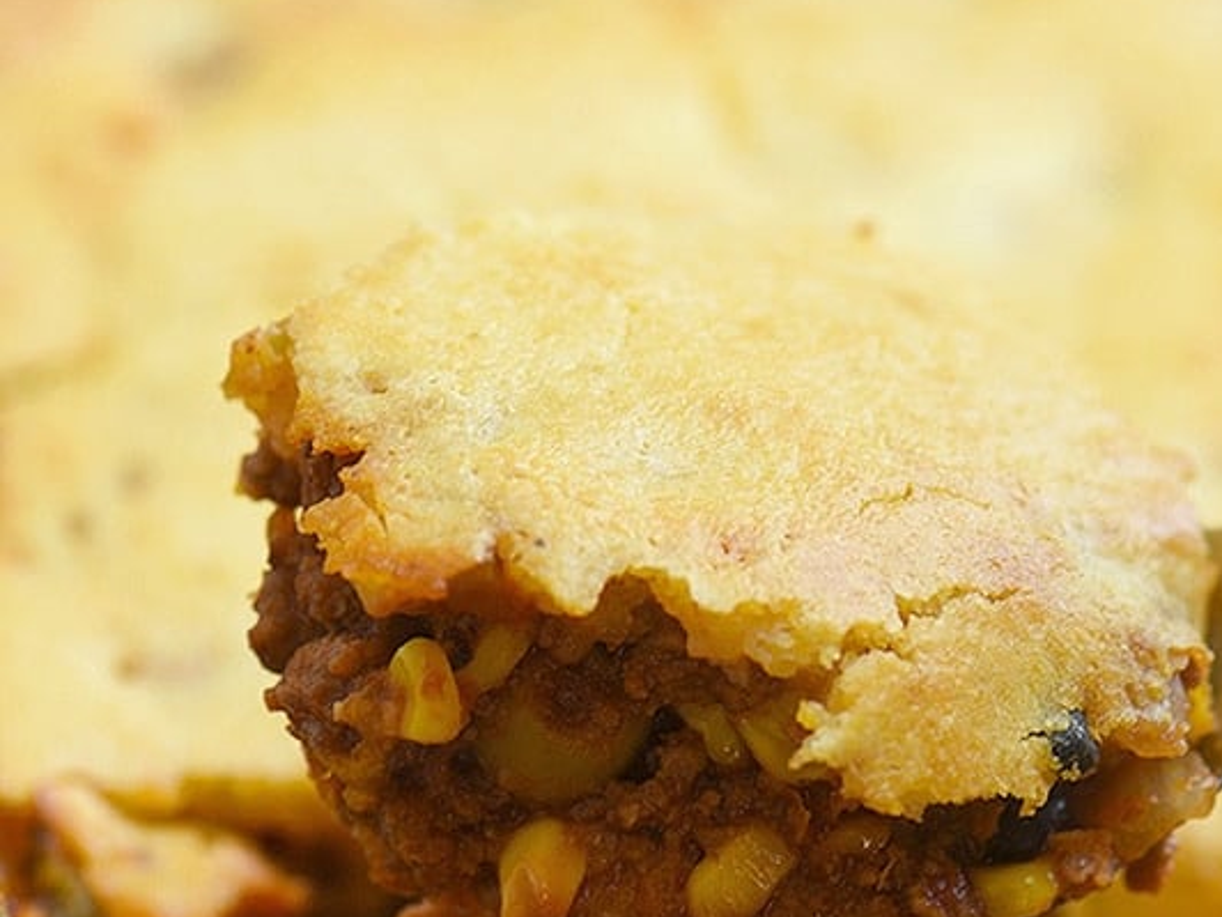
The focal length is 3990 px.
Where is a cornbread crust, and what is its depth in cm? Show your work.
Position in the image: (738, 525)
Edge pixels: (235, 373), (1207, 663)
Size in pixels = √((1207 - 235)² + (663 - 373)²) = 1014 px
True size ≈ 9.3 cm
Distance from the camera = focal length · true size / size in pixels = 3990 · 9.3 / 1014 = 36.6 cm
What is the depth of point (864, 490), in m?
0.37
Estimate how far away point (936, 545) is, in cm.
36.5
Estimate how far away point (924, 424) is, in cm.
37.9
